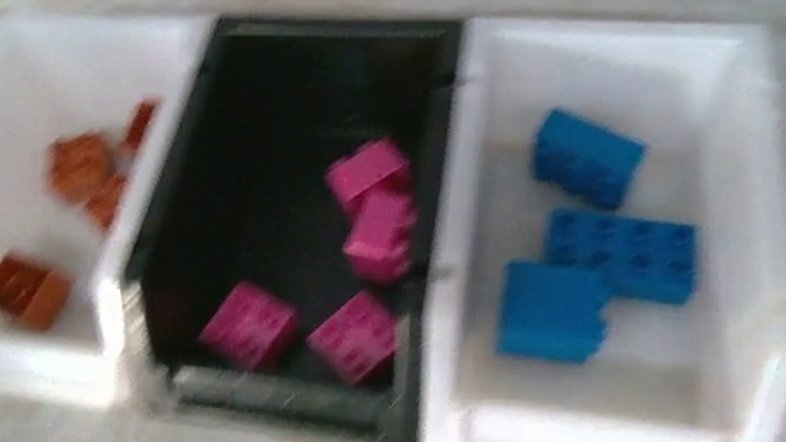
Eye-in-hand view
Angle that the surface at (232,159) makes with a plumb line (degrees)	1
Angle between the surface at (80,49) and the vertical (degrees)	3
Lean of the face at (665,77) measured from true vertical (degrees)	3
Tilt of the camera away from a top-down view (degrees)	30
